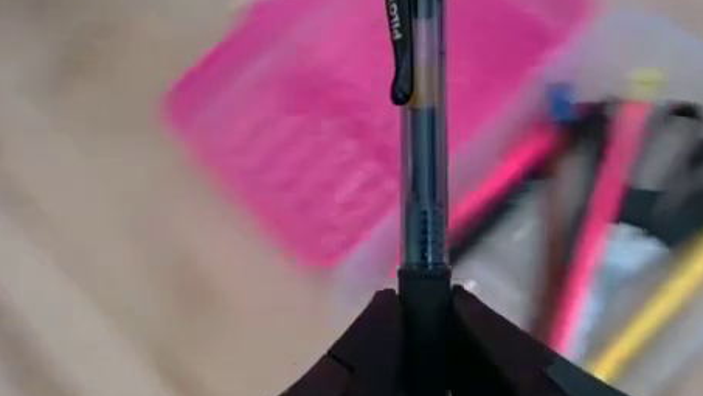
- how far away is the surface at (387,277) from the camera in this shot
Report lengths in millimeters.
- About 250 millimeters
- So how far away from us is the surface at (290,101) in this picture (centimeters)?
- About 30.1 centimeters
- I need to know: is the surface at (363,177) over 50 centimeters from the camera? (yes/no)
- No
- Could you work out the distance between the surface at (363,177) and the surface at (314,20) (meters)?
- About 0.109 meters
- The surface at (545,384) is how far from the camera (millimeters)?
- About 63 millimeters
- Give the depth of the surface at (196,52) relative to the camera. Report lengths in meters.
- About 0.334 meters
